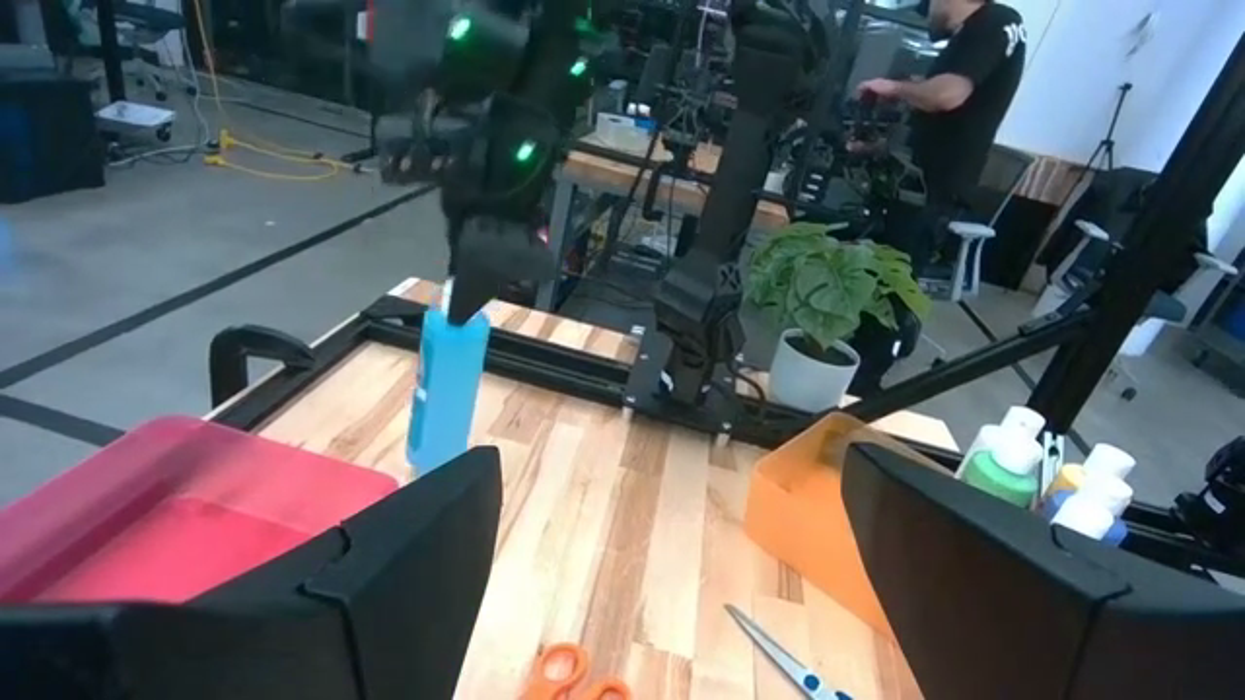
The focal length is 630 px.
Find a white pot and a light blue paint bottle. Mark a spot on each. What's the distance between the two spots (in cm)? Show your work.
White pot: at (810, 382), depth ≈ 73.4 cm
Light blue paint bottle: at (452, 343), depth ≈ 47.9 cm
Offset in the image plane ≈ 34.8 cm
Depth offset = 73.4 − 47.9 = 25.5 cm
Straight-line distance = √(offset in the image plane² + depth offset²) = √(34.8² + 25.5²) = 43.1 cm
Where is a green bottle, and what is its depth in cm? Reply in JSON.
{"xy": [1000, 473], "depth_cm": 50.1}
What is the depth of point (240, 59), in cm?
470.1
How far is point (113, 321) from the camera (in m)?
2.07
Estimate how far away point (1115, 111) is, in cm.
351.5
